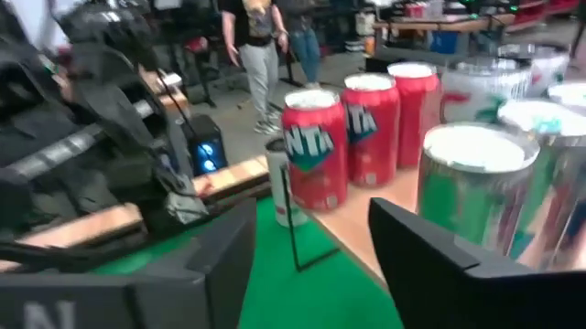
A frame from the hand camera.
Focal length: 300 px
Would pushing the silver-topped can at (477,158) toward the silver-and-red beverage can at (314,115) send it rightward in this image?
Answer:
no
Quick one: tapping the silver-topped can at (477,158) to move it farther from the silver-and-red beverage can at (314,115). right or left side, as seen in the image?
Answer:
left
